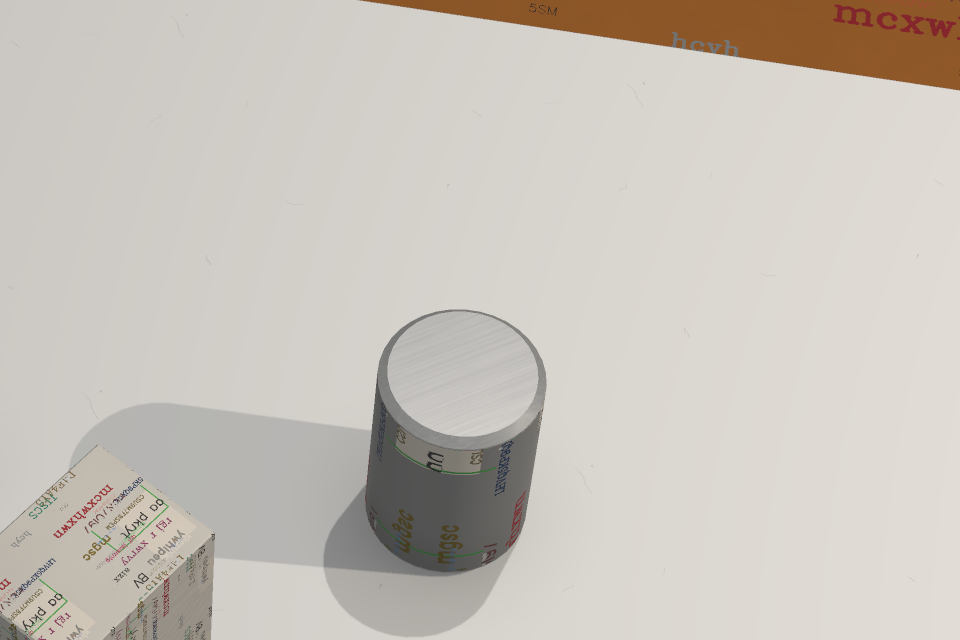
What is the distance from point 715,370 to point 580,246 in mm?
94

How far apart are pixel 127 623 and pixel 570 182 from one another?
0.443 m

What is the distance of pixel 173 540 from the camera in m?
1.510

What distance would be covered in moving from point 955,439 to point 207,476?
13.85 inches

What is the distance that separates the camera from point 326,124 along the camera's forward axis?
1.861 m

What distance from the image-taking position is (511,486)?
1672 mm

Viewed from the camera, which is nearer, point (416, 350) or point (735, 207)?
point (416, 350)

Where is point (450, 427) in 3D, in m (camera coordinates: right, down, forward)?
(-0.013, 0.046, 1.631)

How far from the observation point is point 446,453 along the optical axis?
5.360 ft

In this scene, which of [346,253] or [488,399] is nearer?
[488,399]

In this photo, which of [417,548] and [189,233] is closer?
[417,548]

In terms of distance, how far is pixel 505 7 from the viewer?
3.062 meters

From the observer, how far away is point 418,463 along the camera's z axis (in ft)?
5.404

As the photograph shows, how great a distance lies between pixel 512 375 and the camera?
1.650m

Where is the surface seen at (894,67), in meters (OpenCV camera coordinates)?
(0.334, -0.204, 3.057)

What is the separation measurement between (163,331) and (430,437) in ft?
0.667

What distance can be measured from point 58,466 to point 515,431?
9.10 inches

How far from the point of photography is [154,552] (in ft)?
4.941

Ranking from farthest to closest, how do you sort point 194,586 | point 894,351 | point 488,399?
1. point 894,351
2. point 488,399
3. point 194,586

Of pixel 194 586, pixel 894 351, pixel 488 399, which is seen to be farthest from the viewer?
pixel 894 351

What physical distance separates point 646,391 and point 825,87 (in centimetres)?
21.2

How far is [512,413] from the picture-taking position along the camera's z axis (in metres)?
1.638

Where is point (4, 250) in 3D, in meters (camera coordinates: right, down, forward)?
(-0.226, -0.033, 1.802)
